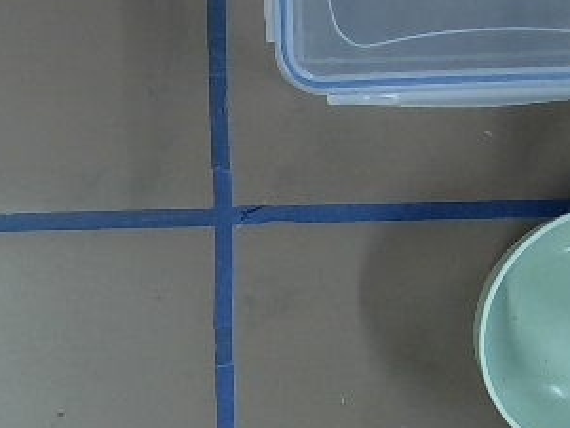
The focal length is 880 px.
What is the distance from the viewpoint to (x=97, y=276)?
47.9cm

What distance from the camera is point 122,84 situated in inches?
18.64

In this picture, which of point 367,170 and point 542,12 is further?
point 367,170

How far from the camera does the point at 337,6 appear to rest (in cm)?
41.7

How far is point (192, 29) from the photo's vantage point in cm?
47.6

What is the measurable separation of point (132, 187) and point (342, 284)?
5.07 inches

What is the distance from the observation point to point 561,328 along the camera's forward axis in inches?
20.02

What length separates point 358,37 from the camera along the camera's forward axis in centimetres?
41.9

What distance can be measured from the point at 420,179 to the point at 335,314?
0.088 metres

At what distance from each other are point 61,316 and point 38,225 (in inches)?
2.05

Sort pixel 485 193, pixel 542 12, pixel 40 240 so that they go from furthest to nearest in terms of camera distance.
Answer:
pixel 485 193 → pixel 40 240 → pixel 542 12

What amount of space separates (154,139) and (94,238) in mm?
63

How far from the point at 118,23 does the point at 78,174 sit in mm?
82

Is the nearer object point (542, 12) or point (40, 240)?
point (542, 12)

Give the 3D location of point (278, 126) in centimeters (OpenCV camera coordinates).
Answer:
(-0.4, -4.7, 48.6)

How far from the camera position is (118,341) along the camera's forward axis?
1.585 ft

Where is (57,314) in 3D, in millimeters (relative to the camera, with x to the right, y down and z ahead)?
(-125, 55, 478)

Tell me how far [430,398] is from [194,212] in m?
0.172

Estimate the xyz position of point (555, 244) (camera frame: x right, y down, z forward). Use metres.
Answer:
(0.147, 0.017, 0.498)

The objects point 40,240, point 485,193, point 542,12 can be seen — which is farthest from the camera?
point 485,193

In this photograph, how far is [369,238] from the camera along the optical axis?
0.497 m

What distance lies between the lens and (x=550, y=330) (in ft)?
1.667
